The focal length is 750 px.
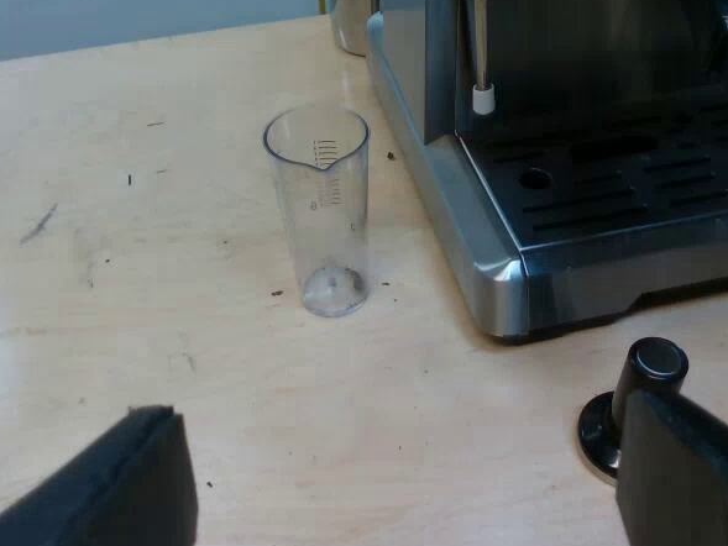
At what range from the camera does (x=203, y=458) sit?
0.368 metres

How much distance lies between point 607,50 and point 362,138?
0.563ft

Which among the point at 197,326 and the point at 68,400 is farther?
the point at 197,326

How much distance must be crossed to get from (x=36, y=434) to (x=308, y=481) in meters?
0.142

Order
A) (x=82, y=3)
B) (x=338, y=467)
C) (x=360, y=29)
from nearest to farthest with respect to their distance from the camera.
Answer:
1. (x=338, y=467)
2. (x=360, y=29)
3. (x=82, y=3)

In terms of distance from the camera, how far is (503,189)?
415 millimetres

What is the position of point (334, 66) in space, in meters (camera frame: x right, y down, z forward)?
(-0.025, -0.172, 0.630)

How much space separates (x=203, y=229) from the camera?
0.490 m

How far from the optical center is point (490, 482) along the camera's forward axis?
351 mm

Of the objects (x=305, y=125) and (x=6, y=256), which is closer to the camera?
(x=305, y=125)

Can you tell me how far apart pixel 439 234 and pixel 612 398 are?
14.1cm

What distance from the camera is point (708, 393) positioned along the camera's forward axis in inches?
14.97

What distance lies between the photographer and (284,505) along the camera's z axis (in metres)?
0.348

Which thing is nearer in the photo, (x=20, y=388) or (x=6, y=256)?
(x=20, y=388)

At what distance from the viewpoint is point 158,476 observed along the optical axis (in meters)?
0.104

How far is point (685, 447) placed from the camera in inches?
3.72

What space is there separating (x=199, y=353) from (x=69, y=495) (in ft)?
1.093

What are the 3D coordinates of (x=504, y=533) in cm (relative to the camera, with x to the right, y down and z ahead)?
(6.3, 11.6, 33.3)

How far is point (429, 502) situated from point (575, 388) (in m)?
0.101

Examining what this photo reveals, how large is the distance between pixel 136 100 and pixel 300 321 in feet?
0.918

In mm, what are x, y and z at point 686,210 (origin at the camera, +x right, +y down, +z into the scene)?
(171, -33, 397)

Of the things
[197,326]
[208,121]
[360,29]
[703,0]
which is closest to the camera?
[703,0]

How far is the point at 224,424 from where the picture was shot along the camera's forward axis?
15.05 inches
